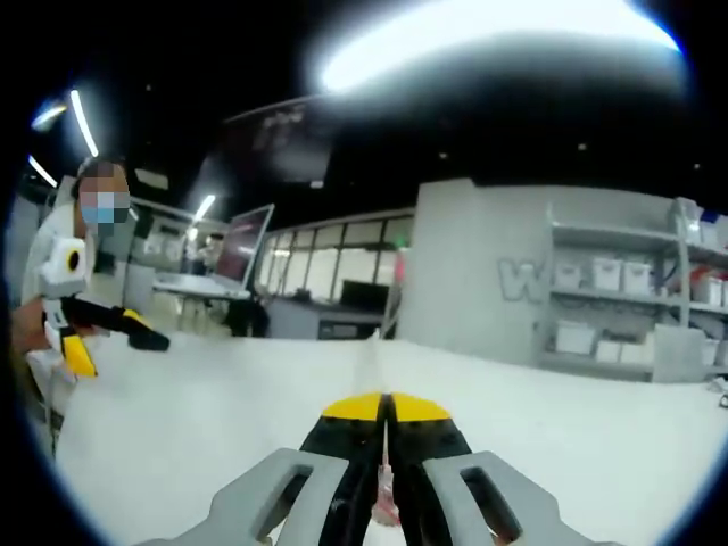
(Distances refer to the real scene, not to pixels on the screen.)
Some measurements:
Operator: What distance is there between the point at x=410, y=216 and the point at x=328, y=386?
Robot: 376.4 cm.
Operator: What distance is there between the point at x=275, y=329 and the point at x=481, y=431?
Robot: 251.4 cm.
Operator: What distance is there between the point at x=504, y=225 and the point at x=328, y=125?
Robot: 254.4 cm.
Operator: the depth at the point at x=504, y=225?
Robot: 251.8 cm.
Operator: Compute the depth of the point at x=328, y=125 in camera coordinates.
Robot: 55.9 cm.
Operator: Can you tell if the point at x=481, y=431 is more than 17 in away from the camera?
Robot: No.
